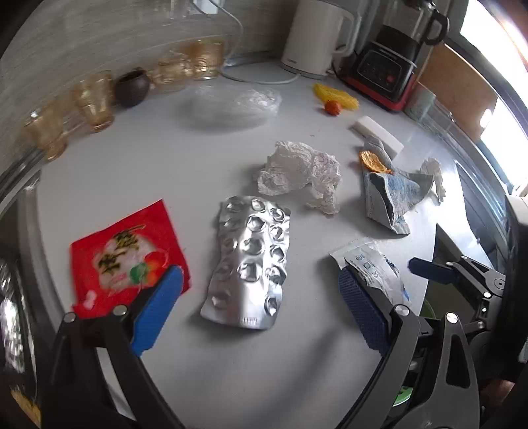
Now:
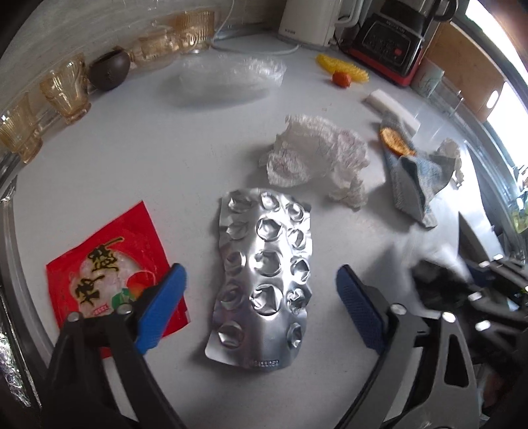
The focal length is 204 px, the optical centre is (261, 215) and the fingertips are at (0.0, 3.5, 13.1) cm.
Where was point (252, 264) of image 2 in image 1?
[241, 247]
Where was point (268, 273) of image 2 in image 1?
[252, 253]
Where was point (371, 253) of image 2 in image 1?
[340, 250]
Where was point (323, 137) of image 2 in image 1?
[302, 158]
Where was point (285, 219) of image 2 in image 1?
[269, 219]
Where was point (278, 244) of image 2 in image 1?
[261, 234]
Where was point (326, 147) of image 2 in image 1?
[304, 166]
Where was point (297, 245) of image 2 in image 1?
[276, 237]
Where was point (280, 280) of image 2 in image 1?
[261, 260]
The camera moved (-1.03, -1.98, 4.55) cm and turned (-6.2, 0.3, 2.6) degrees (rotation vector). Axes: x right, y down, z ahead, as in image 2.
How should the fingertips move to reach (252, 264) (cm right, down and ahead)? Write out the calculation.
In image 1: (241, 247)
Lens distortion: small
Corrected for the turn = (241, 247) rotated by (6.2, -0.3, -2.6) degrees = (241, 226)
Disparity in y = 226 - 264 = -38 px
Pixels from centre = 226 - 215 = 11 px
Depth = (focal length * move down - pixels from centre * move ahead) / disparity = (204 * (-1.98) - 11 * 4.55) / (-38) = (-403.92 - 50.05) / (-38) = -453.97 / (-38) = 11.9 cm
Right of the camera = (x - centre x) * depth / focal length = (252 - 261) * 11.9 / 204 = -0.5 cm
Down from the camera = (y - centre y) * depth / focal length = (264 - 215) * 11.9 / 204 = 2.9 cm
Offset = (right, down, depth) - fingertips = (-0.5, 2.9, 11.9) - (0.0, 3.5, 13.1) = (-0.5, -0.6, -1.2) cm
Between the fingers? yes
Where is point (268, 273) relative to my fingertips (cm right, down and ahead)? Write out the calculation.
In image 1: (252, 253)
Lens distortion: small
Corrected for the turn = (252, 253) rotated by (6.2, -0.3, -2.6) degrees = (252, 231)
Disparity in y = 231 - 273 = -42 px
Pixels from centre = 231 - 215 = 16 px
Depth = (focal length * move down - pixels from centre * move ahead) / disparity = (204 * (-1.98) - 16 * 4.55) / (-42) = (-403.92 - 72.8) / (-42) = -476.72 / (-42) = 11.4 cm
Right of the camera = (x - centre x) * depth / focal length = (268 - 261) * 11.4 / 204 = 0.4 cm
Down from the camera = (y - centre y) * depth / focal length = (273 - 215) * 11.4 / 204 = 3.2 cm
Offset = (right, down, depth) - fingertips = (0.4, 3.2, 11.4) - (0.0, 3.5, 13.1) = (0.4, -0.3, -1.7) cm
Between the fingers? yes
